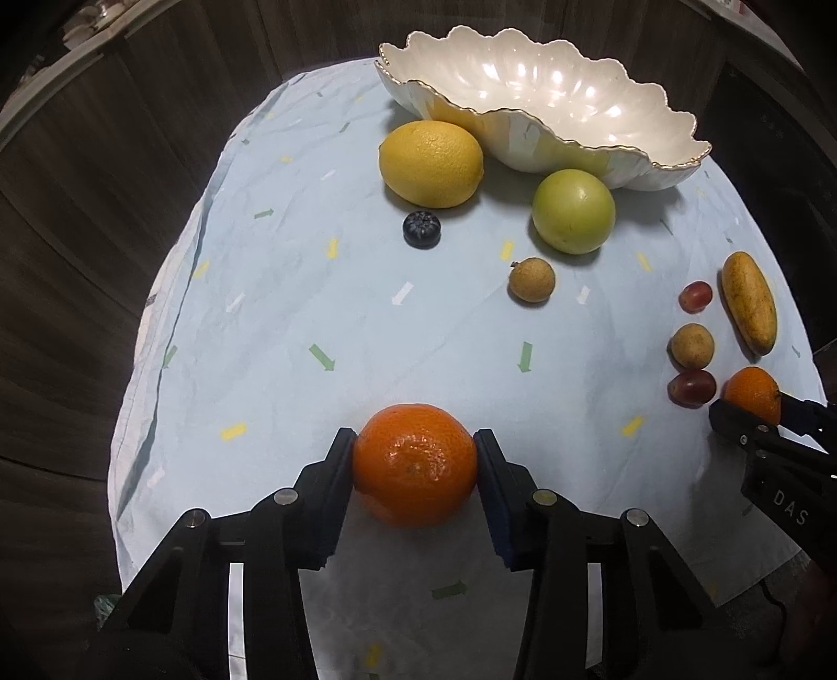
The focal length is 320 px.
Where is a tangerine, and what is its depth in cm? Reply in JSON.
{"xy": [414, 459], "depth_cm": 9.5}
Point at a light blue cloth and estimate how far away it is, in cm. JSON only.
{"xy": [292, 253], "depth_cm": 17.0}
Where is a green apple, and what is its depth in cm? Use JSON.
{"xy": [574, 208], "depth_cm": 13.3}
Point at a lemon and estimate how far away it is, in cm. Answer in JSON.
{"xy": [428, 161], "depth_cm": 14.3}
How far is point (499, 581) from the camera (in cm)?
10.6
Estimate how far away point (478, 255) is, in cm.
16.6
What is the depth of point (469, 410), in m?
0.135
